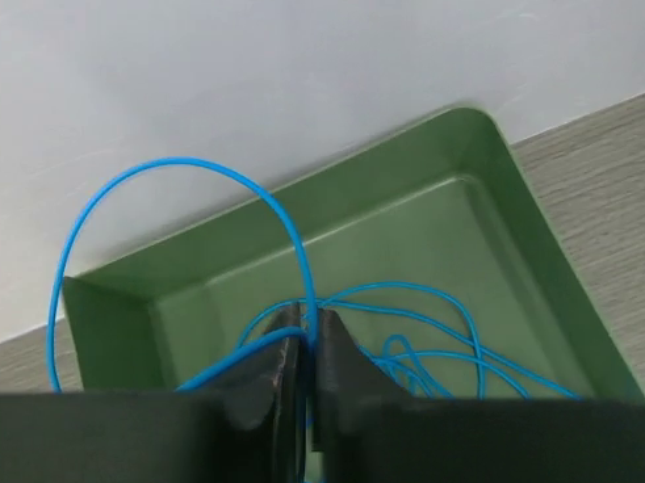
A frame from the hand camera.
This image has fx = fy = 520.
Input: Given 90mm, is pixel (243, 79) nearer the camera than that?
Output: No
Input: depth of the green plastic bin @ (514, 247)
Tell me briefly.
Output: 242mm or so.
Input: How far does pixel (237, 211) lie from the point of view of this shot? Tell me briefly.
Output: It's about 226mm away.
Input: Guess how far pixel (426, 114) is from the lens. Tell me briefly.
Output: Approximately 220mm.
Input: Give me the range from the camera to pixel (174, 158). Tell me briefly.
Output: About 195mm.
